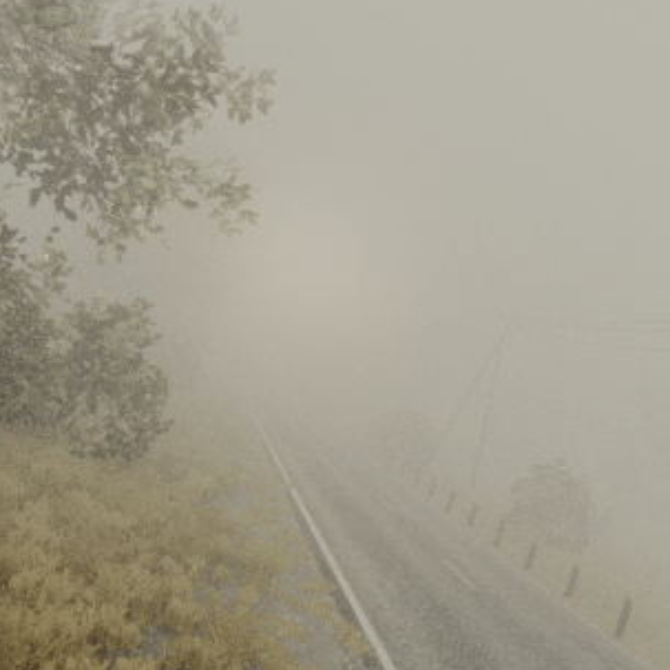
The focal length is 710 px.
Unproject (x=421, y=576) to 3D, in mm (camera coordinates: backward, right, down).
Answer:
(-15615, 1853, 5137)

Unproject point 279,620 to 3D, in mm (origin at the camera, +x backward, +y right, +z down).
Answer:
(-10280, -783, 3992)

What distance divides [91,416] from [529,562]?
46.6 feet

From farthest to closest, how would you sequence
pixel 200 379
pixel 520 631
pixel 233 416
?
pixel 200 379
pixel 233 416
pixel 520 631

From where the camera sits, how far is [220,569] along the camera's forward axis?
36.8 feet

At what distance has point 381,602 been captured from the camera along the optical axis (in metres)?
12.7

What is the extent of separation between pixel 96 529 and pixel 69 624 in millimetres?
4410

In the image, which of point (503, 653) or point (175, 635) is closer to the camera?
point (175, 635)

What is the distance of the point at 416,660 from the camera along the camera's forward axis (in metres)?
10.5

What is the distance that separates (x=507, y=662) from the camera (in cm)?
1173

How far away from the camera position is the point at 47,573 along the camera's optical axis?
8582 millimetres

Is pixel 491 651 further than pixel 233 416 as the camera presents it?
No

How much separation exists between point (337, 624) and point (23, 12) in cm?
933

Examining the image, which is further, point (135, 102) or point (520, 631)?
point (520, 631)

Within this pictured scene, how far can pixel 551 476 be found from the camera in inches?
1251

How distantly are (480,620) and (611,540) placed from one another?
113 feet

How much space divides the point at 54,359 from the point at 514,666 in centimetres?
1141

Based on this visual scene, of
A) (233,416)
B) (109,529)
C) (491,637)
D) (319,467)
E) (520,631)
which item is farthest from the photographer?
(233,416)

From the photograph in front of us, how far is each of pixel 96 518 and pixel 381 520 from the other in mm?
11877

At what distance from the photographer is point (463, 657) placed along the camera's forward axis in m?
11.2
